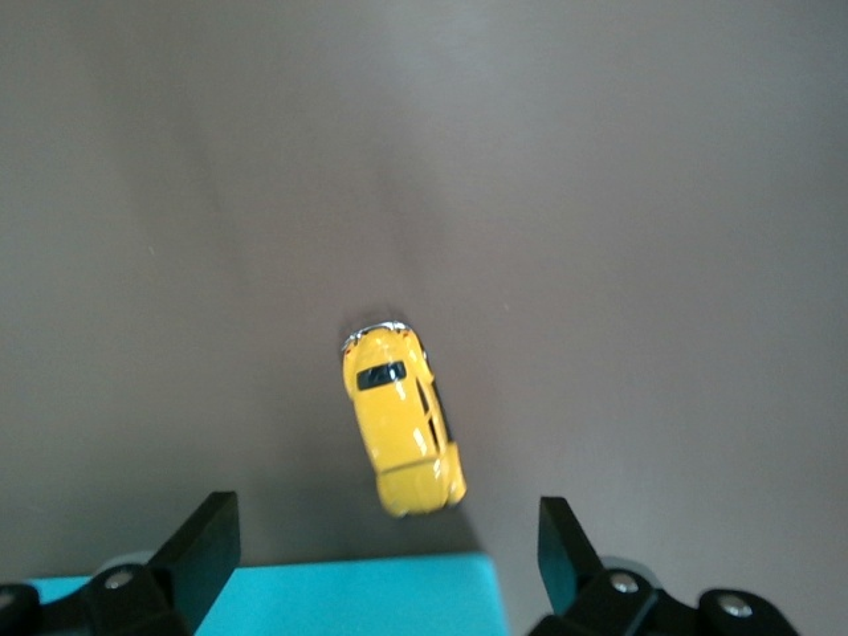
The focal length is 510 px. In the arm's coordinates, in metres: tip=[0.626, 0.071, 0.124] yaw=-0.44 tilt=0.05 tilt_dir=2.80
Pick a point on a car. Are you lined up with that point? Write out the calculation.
Car: at (402, 422)
Going straight down, the gripper lands at: (414, 413)
Error right in the picture ≈ -0.006 m
Error up in the picture ≈ -0.004 m
Picture right, in the arm's axes = (cos(yaw), sin(yaw)) = (cos(-0.44), sin(-0.44)) = (0.905, -0.426)
Picture up, in the arm's axes = (-sin(yaw), cos(yaw)) = (0.426, 0.905)
Move = error right × picture right + error up × picture up = -0.006 × (0.905, -0.426) + (-0.004) × (0.426, 0.905) = (-0.007, -0.001) m
New position = tip + move = (0.626, 0.071) + (-0.007, -0.001) = (0.619, 0.070) m
Length of the move = √((-0.007)² + (-0.001)²) = 0.007 m
Lined up (within 0.02 m)? 0.007 < 0.02, so yes
